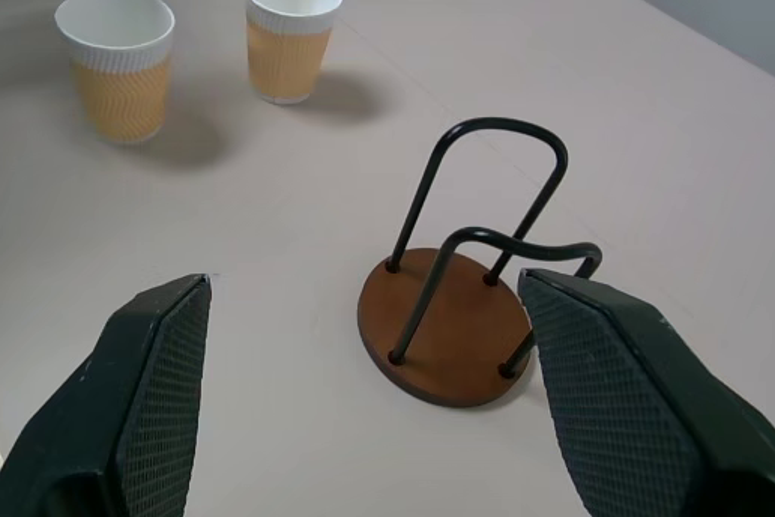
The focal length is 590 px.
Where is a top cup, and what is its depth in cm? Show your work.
Location: (295, 3)
Edge pixels: (248, 34), (329, 34)
Apparent size = 329 - 248 = 81 px
Real size ~ 5.8 cm
Distance = focal length * real size / apparent size = 590 * 5.8 / 81 = 42.2 cm
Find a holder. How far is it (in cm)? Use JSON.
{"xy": [467, 355], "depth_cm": 32.9}
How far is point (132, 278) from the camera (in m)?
0.335
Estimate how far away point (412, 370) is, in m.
0.317
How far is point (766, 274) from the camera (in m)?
0.421
